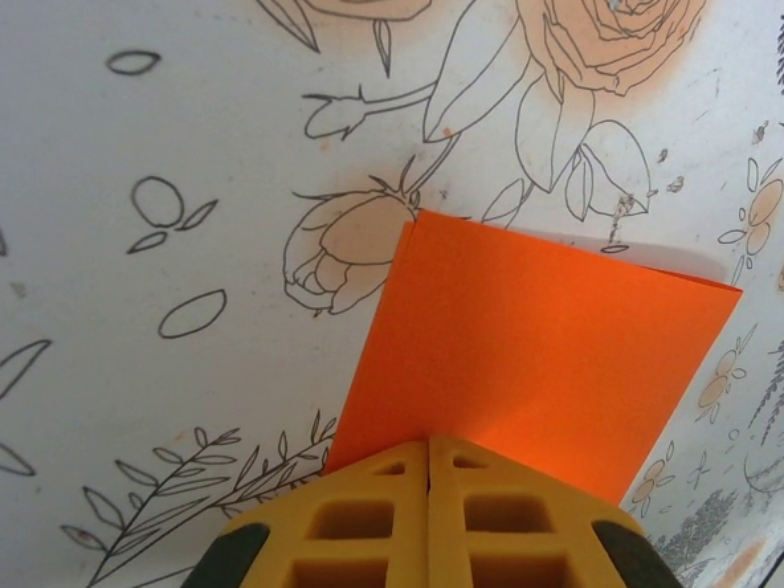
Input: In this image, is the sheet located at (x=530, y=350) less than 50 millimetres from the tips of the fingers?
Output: Yes.
